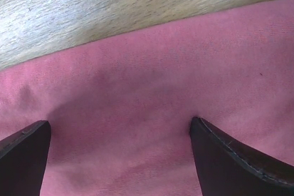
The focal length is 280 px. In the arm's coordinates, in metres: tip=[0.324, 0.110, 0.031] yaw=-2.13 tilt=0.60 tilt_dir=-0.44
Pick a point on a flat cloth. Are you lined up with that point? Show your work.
Flat cloth: at (122, 160)
Going straight down, the gripper lands at: (119, 126)
Error right in the picture ≈ 0.001 m
Error up in the picture ≈ -0.020 m
Picture right, in the arm's axes = (cos(yaw), sin(yaw)) = (cos(-2.13), sin(-2.13)) = (-0.531, -0.848)
Picture up, in the arm's axes = (-sin(yaw), cos(yaw)) = (0.848, -0.531)
Move = error right × picture right + error up × picture up = 0.001 × (-0.531, -0.848) + (-0.020) × (0.848, -0.531) = (-0.017, 0.010) m
New position = tip + move = (0.324, 0.110) + (-0.017, 0.010) = (0.307, 0.120) m
Length of the move = √((-0.017)² + 0.010²) = 0.01972 m
Lined up (within 0.02 m)? 0.01972 < 0.02, so yes
